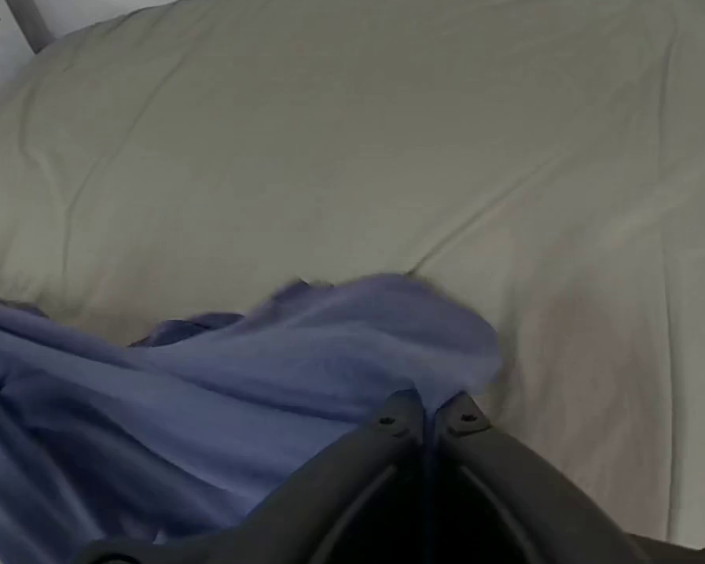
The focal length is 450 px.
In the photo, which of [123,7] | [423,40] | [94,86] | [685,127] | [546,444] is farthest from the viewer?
[123,7]

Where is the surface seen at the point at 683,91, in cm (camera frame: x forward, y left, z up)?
(33.0, -32.7, 18.2)

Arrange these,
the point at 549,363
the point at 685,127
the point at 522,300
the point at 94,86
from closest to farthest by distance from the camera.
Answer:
the point at 549,363 → the point at 522,300 → the point at 685,127 → the point at 94,86

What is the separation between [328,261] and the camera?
1.122 ft

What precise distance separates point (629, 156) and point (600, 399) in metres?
0.211

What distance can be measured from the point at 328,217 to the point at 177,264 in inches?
5.63

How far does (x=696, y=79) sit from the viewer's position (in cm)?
33.3

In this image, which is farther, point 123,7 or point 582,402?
point 123,7

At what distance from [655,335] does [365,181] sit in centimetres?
26.0

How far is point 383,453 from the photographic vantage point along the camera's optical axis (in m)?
0.088

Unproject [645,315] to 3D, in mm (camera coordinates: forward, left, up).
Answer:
(248, -188, -28)

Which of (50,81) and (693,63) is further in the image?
(50,81)

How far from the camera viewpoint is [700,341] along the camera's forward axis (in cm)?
22.5

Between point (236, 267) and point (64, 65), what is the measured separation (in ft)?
3.034

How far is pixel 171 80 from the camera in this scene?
1.999 feet

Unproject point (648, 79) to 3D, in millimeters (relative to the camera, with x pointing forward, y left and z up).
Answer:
(353, -300, 201)

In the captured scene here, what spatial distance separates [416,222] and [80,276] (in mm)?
339

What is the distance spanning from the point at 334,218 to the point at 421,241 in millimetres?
78

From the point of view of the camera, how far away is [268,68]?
545mm

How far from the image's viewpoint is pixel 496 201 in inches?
12.99

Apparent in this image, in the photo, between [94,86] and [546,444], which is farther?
[94,86]

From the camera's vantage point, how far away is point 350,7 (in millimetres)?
611

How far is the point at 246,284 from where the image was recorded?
351 mm
